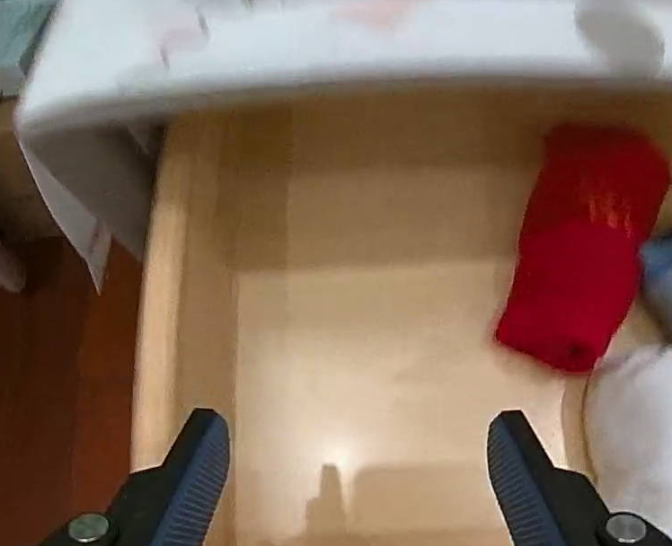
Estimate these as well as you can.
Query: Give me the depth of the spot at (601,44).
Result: about 145 mm
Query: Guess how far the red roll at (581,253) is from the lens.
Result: about 219 mm
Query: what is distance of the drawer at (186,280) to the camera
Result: about 215 mm
